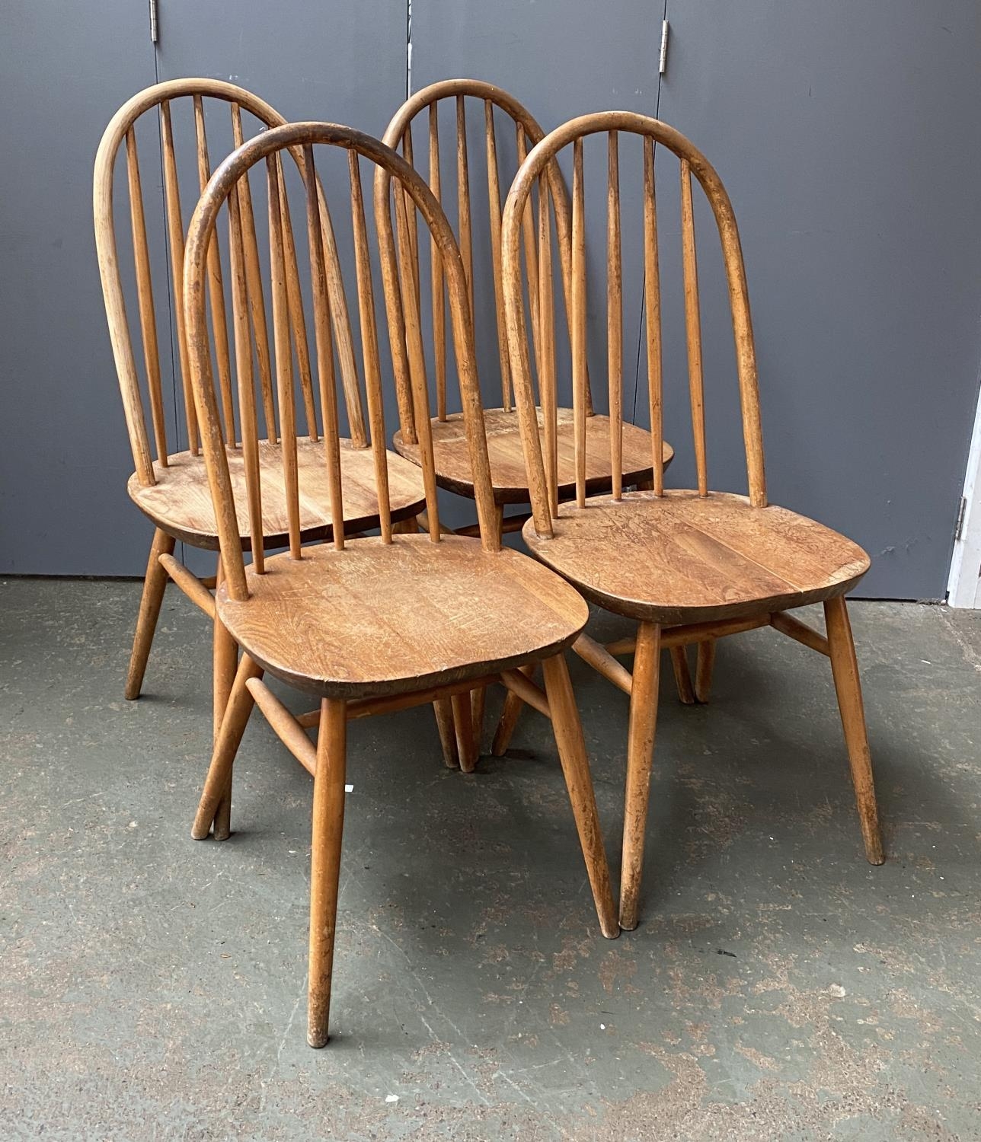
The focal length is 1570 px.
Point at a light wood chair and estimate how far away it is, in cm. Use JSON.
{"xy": [390, 575], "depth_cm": 192.4}
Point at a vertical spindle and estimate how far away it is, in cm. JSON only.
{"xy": [283, 355], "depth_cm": 186.5}
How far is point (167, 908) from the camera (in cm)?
195.0
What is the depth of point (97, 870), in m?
2.006
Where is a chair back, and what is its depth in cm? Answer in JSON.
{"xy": [324, 328], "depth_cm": 185.7}
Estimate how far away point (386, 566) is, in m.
1.952
